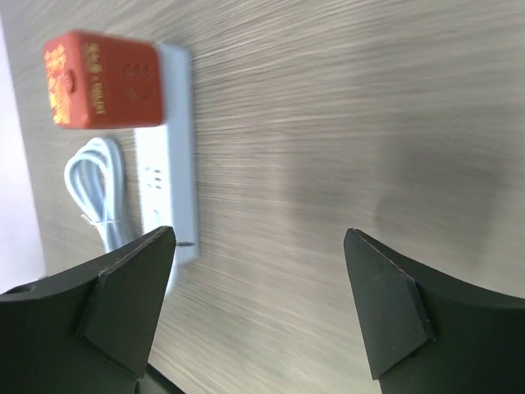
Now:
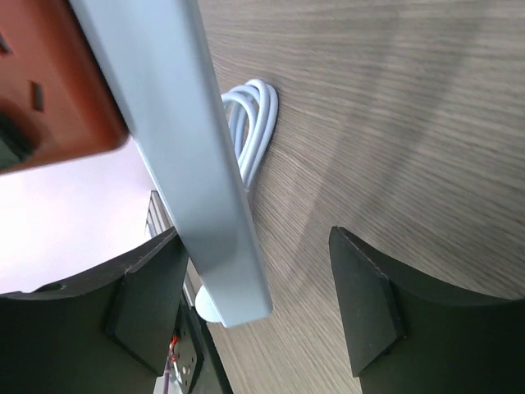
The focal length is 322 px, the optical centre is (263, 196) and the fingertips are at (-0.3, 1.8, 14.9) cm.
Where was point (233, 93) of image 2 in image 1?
[80, 155]
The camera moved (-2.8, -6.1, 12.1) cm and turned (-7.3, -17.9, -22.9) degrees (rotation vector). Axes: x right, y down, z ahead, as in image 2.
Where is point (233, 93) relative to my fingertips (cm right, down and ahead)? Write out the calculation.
Same point in image 1: (80, 155)
Lens distortion: too large to triangulate
Depth ≈ 29.9 cm
Right of the camera = (x − centre x) × depth ÷ focal length = (233 − 263) × 29.9 ÷ 322 = -2.8 cm
Down from the camera = (y − centre y) × depth ÷ focal length = (93 − 196) × 29.9 ÷ 322 = -9.6 cm
From the fingertips = (right, down, depth) − fingertips = (-2.8, -9.6, 29.9) − (-0.3, 1.8, 14.9) = (-2.5, -11.4, 15.0) cm
Is that point where the fingertips would close? no
